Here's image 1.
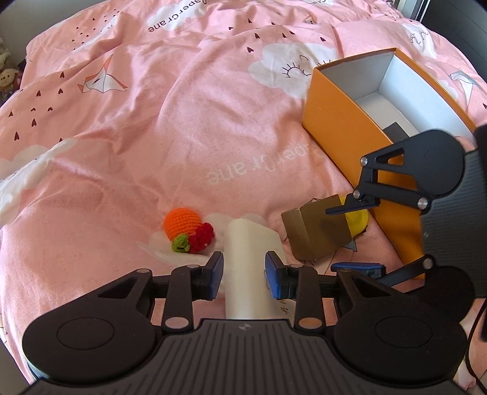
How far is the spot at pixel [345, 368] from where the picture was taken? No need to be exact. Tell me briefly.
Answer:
Maybe 4cm.
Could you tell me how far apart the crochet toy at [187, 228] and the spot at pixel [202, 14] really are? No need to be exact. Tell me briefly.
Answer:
About 49cm apart.
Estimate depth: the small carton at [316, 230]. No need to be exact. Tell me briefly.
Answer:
That's 21cm.
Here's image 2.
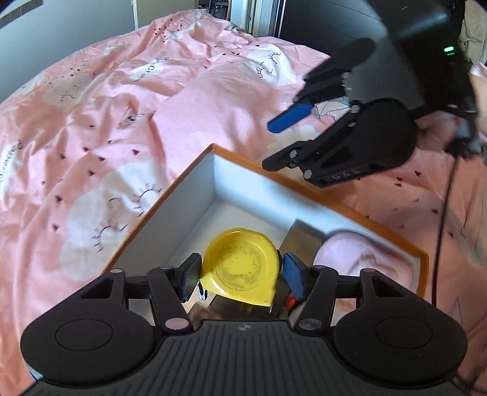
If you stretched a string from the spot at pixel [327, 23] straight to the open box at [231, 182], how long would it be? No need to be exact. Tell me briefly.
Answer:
Around 166cm, point to point.
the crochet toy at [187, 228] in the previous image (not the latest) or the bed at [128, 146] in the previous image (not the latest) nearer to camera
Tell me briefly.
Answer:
Pretty sure it's the crochet toy.
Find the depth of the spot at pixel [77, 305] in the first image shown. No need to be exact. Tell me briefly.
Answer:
Looks like 6cm.
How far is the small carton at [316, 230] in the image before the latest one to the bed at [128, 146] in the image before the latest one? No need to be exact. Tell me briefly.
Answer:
That's roughly 25cm.
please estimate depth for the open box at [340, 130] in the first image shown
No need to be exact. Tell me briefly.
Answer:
About 24cm.
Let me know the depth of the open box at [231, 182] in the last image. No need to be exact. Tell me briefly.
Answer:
Estimated at 24cm.
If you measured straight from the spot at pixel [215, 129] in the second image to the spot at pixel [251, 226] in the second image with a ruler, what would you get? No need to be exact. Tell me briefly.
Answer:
I'd say 13cm.
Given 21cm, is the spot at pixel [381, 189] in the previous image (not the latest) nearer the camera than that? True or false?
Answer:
True
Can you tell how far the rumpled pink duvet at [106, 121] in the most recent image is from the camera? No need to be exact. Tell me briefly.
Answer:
35cm from the camera.
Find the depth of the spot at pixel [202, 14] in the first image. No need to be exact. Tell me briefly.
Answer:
I'd say 39cm.
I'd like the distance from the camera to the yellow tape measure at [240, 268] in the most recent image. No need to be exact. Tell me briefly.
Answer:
12cm.
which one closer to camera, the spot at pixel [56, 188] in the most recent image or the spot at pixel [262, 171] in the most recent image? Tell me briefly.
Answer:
The spot at pixel [262, 171] in the most recent image is the nearer one.
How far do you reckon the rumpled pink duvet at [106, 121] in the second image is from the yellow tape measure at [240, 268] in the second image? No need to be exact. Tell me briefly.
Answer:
Looks like 39cm.
